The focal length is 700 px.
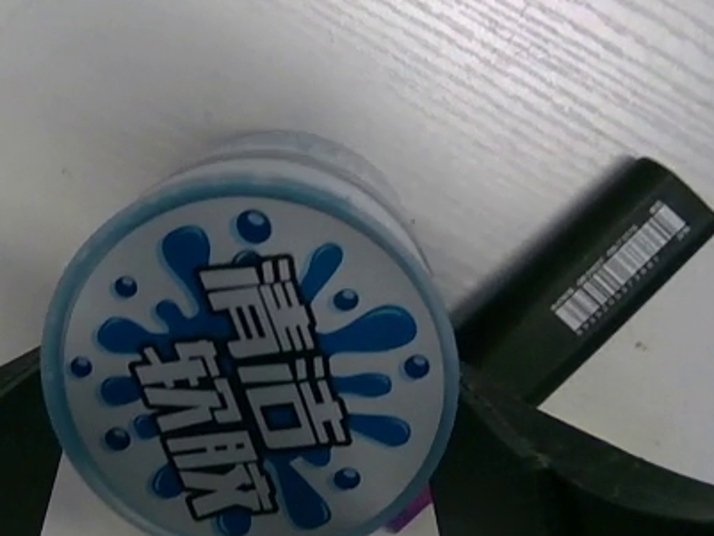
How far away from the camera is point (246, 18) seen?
15.6cm

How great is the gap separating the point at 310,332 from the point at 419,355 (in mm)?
16

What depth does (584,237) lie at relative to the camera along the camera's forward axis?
16.1cm

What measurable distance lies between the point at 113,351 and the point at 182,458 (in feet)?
0.067

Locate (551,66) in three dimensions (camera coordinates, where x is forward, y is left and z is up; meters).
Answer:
(0.162, -0.042, 0.044)

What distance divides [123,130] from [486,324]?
0.098m

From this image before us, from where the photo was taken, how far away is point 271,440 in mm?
107

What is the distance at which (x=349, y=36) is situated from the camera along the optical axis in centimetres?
15.8

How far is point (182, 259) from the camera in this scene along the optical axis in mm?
99

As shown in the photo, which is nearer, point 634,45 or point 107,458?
point 107,458

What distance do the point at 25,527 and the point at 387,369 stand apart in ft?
0.236

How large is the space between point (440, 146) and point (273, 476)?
89 millimetres

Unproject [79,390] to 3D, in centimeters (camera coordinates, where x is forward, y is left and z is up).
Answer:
(10.3, 4.3, -1.9)

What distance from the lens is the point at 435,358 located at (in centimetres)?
10.5

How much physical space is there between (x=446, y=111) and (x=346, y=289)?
7.6cm

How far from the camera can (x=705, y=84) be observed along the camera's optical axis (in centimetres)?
16.4

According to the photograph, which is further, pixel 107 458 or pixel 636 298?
pixel 636 298

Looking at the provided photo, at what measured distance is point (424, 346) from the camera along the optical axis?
10.4 centimetres

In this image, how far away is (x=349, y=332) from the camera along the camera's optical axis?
10.3 cm

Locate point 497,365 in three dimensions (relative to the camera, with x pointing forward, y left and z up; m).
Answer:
(0.166, -0.032, -0.023)

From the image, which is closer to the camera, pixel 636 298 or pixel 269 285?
pixel 269 285
